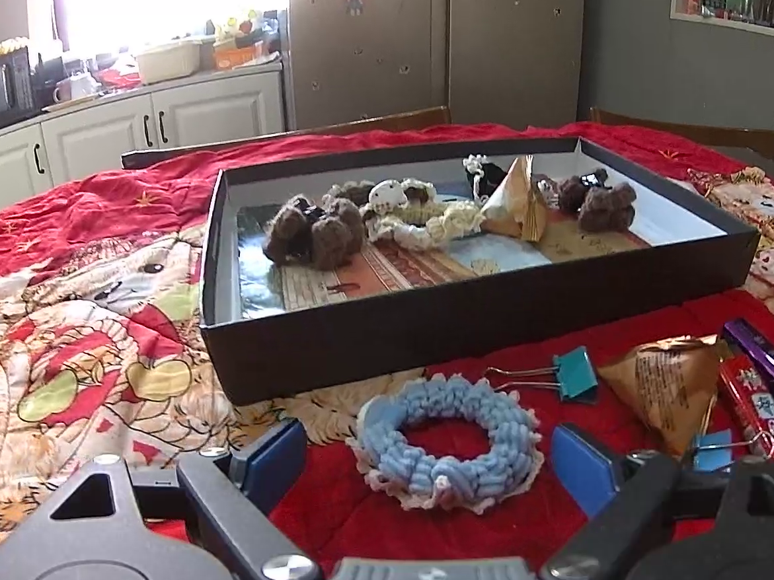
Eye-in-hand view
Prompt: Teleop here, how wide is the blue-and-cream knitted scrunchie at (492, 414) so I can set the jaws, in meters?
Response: Probably around 0.064 m.

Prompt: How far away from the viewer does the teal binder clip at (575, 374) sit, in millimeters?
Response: 209 mm from the camera.

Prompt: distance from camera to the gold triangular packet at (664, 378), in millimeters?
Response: That's 175 mm.

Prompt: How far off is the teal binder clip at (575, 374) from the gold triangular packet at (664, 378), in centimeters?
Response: Best guess: 4.3 cm.

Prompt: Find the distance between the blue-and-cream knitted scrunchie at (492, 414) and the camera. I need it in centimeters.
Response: I'd say 18.0 cm.

